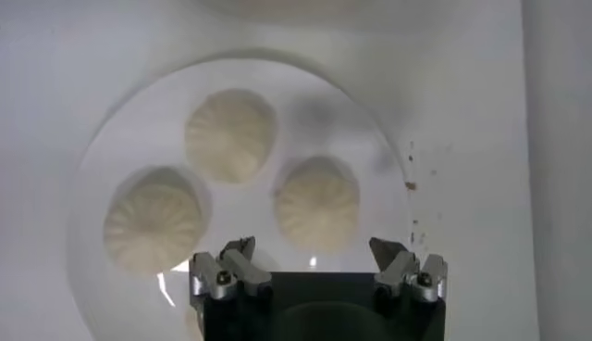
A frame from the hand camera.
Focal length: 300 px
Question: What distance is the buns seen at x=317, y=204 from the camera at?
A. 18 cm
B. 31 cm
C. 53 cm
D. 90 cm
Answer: B

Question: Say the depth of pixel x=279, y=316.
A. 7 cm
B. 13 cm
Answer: B

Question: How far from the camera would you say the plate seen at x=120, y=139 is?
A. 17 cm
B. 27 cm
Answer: B

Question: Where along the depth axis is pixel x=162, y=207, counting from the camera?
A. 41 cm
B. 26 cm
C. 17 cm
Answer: B

